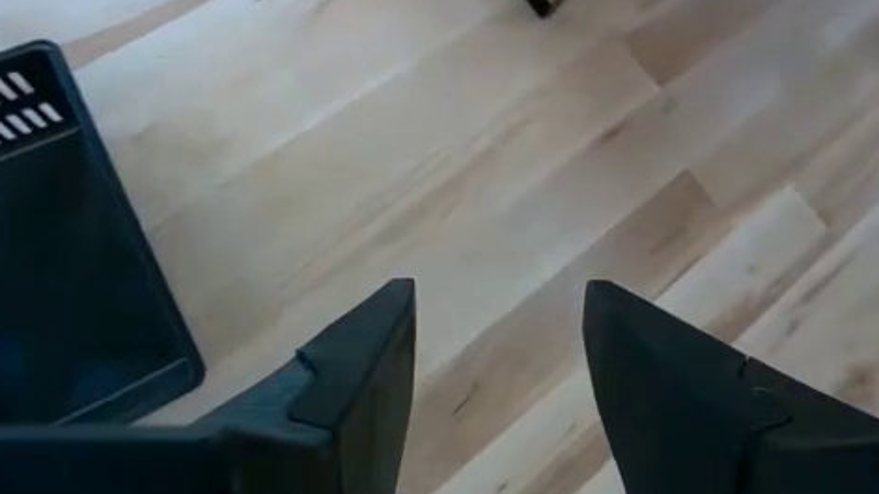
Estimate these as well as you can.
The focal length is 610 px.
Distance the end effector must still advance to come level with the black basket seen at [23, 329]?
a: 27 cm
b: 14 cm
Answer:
b: 14 cm
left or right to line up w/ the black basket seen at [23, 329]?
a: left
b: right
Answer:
a: left
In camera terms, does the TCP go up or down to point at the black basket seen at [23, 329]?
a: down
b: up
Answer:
a: down
